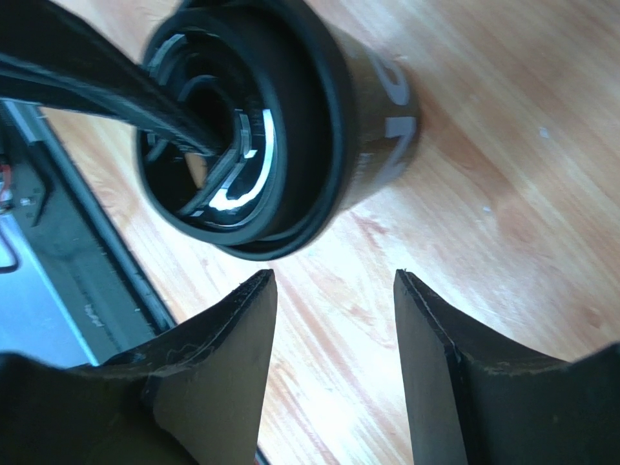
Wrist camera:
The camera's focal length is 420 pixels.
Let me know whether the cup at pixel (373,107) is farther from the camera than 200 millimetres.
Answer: Nope
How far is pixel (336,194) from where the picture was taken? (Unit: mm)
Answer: 123 millimetres
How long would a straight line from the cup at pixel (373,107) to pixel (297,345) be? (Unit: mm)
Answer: 186 millimetres
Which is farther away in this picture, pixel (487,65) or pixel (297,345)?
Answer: Pixel (297,345)
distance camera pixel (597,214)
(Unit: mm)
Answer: 161 millimetres
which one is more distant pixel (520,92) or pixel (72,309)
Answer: Pixel (72,309)
